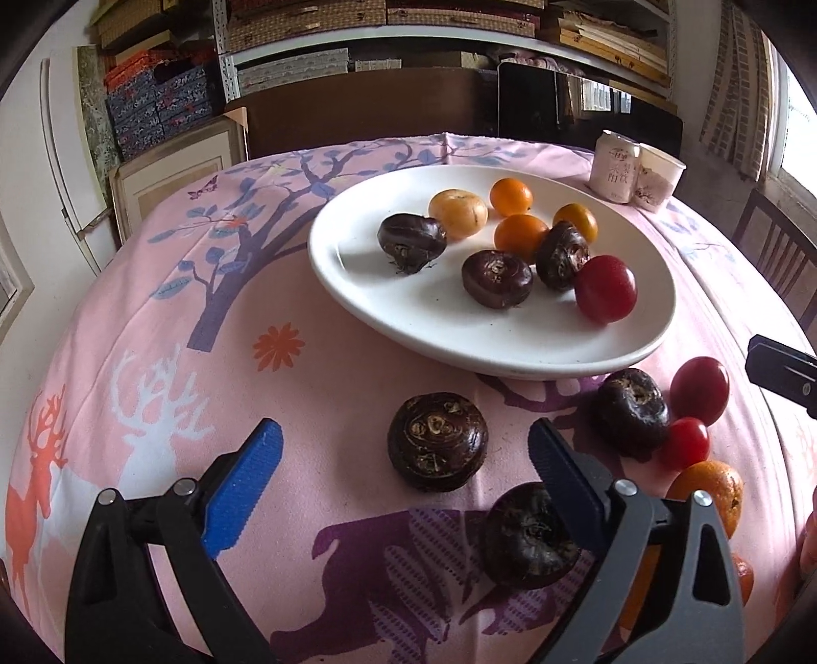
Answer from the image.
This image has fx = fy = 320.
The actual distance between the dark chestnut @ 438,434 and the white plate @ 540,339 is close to 3 inches.
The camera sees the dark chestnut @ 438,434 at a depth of 4 inches.
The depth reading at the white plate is 6 inches.
